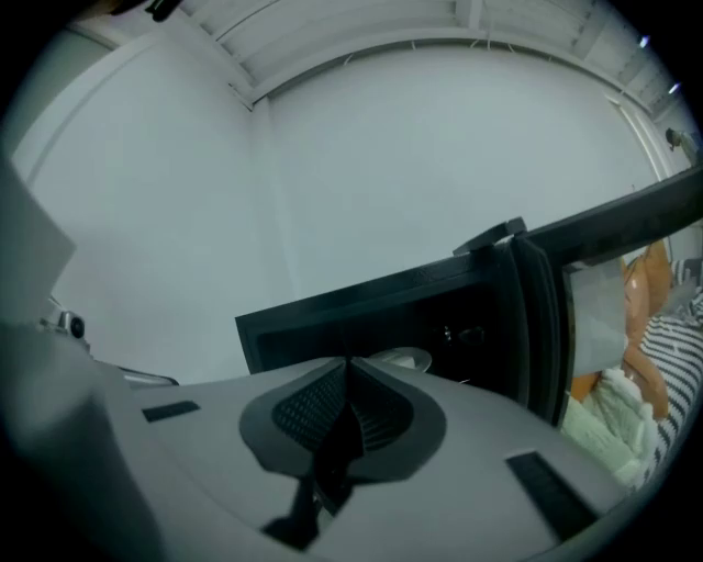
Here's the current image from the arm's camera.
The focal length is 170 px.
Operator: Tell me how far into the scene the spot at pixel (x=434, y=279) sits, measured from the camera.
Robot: It's roughly 15.9 centimeters from the lens.
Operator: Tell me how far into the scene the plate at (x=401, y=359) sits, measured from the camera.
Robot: It's roughly 27.4 centimeters from the lens.
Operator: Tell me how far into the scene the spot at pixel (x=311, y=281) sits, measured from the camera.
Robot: It's roughly 71.0 centimeters from the lens.
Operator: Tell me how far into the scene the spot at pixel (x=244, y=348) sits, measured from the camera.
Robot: It's roughly 22.2 centimeters from the lens.
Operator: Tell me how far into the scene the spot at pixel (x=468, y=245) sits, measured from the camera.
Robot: It's roughly 15.3 centimeters from the lens.
